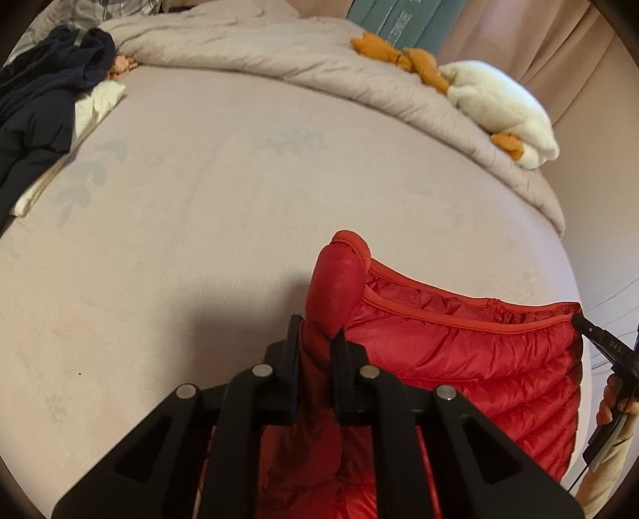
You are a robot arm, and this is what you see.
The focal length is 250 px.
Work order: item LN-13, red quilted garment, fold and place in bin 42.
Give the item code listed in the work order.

The item code in the work order is LN-13.

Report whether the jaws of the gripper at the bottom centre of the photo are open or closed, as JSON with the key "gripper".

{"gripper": "closed"}

How much more distant from the viewpoint is the folded grey duvet @ 278,56 than the spot at 245,161? Measure in centimetres.

around 10.4 cm

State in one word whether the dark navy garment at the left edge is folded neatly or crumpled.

Crumpled

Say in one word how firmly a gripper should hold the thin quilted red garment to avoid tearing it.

Gently

